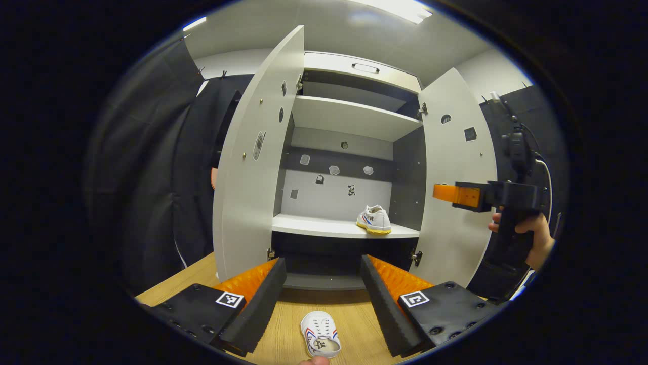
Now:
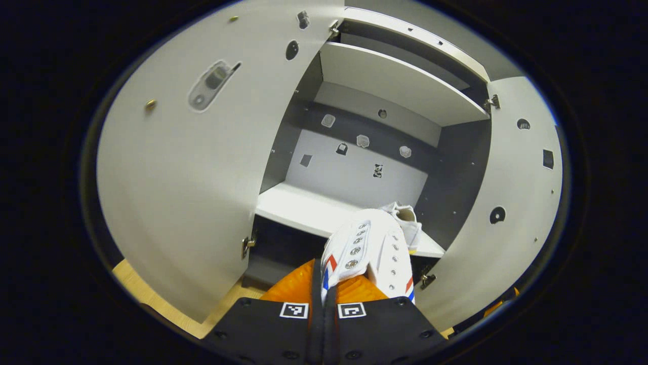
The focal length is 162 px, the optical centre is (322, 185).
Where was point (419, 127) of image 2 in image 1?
[374, 149]
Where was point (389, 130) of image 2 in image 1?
[352, 157]
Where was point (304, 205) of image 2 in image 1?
[303, 222]
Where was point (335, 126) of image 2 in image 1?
[311, 163]
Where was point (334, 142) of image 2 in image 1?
[312, 175]
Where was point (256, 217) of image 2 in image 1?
[273, 232]
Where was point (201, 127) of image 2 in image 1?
[255, 169]
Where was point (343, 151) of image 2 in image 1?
[321, 181]
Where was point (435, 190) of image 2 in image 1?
[400, 193]
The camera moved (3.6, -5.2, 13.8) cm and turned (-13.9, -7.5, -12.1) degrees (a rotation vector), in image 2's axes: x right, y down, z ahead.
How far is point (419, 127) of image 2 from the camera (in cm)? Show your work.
In image 1: (374, 149)
Lens distortion: too large to triangulate
Depth by eye ≈ 46.3 cm
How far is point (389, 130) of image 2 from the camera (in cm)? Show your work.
In image 1: (352, 157)
Lens distortion: too large to triangulate
Depth by eye ≈ 47.8 cm
